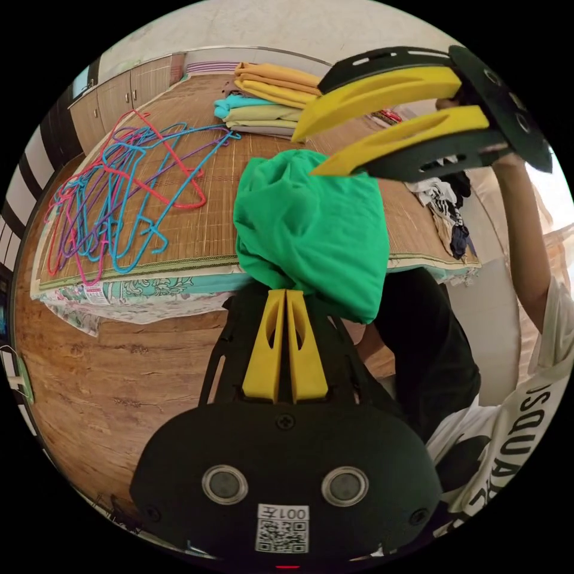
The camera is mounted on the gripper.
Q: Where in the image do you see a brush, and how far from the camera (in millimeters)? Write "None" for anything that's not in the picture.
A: None
Q: Locate a mat-covered bed with one point. Write "None" for anything that's not in the picture.
A: (209, 221)
Q: Give me the depth of the point at (429, 213).
A: 571 millimetres.
Q: I'd like the distance from the camera to the point at (425, 367).
A: 265 millimetres.
